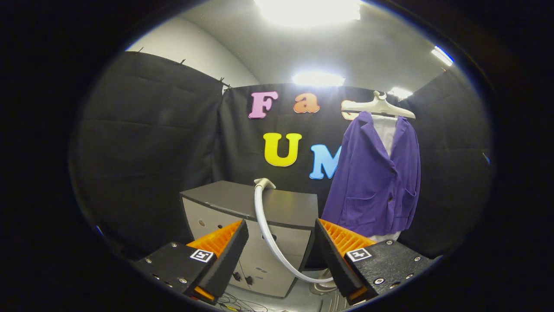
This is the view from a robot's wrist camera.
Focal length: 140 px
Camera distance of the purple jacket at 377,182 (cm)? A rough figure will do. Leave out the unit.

46

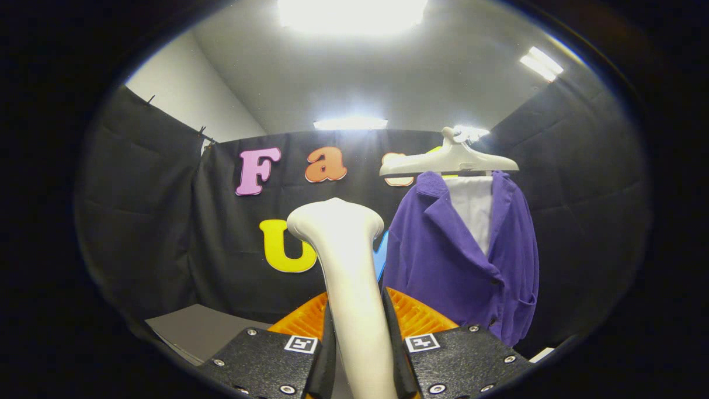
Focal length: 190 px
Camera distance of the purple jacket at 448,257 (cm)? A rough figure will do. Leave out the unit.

31

